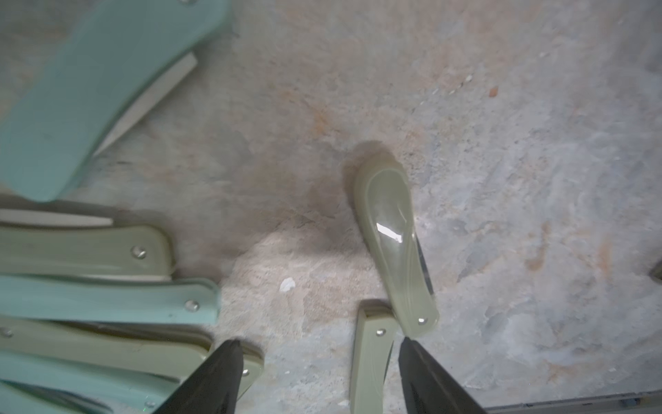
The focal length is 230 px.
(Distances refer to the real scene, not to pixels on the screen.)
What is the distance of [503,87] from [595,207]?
83 mm

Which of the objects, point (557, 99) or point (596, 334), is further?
point (596, 334)

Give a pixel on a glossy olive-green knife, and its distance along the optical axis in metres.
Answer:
(390, 244), 0.106 metres

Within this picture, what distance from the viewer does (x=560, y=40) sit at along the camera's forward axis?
3.31 inches

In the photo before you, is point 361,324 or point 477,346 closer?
point 361,324

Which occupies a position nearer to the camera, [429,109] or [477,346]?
[429,109]

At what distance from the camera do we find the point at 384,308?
12.7cm

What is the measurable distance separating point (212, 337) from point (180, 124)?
0.10m

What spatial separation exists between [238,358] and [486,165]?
0.419 feet

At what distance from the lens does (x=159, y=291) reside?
0.10 meters

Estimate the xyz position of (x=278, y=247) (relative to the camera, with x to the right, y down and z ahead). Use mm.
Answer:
(-21, 14, 108)

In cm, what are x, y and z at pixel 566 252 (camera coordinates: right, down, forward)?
(13.3, 1.8, 12.6)

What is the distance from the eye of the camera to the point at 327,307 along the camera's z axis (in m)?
0.13

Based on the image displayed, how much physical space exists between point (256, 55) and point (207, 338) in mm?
126

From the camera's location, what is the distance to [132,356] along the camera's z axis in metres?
0.11

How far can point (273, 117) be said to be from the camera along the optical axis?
8.5 centimetres

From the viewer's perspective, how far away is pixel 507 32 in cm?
8.1

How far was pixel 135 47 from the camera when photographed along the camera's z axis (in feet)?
0.22
